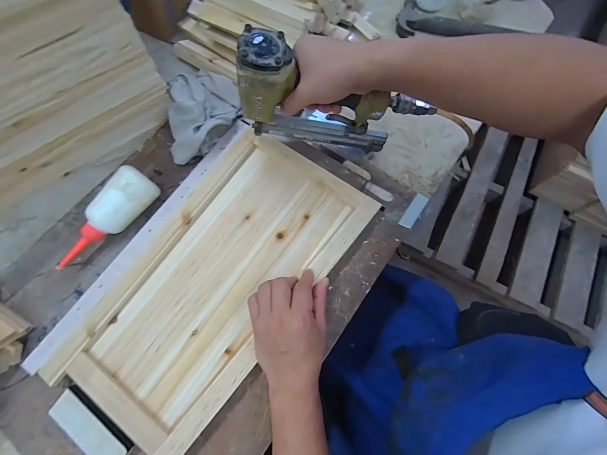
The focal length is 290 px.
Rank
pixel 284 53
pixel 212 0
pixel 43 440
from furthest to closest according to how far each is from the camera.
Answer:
pixel 212 0 → pixel 43 440 → pixel 284 53

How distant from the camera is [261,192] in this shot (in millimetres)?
464

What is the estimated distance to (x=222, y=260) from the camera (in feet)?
1.40

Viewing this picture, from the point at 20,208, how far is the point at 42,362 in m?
0.26

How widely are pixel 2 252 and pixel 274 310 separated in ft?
1.47

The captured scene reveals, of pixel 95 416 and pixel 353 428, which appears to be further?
pixel 353 428

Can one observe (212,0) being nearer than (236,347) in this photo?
No

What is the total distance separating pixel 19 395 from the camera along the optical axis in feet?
1.24

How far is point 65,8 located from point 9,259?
365mm

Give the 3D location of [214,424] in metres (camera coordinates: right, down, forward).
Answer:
(-0.110, 0.244, 0.363)

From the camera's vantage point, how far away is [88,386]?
36.2 cm

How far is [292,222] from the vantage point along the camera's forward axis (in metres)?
0.45

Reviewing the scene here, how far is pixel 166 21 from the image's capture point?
559 mm

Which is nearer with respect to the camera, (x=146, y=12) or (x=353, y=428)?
(x=353, y=428)

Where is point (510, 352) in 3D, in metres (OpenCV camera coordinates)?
(0.245, 0.148, 0.347)

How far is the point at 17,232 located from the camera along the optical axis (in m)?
0.46

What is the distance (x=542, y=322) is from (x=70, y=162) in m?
0.81

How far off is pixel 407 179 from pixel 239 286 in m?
0.32

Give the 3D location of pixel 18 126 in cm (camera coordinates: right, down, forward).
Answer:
(-38.3, -13.6, 39.3)

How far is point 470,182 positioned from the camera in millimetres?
1079

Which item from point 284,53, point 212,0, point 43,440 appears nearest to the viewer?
point 284,53

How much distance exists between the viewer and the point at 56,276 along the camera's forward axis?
0.43m

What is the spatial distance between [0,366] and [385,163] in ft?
2.01
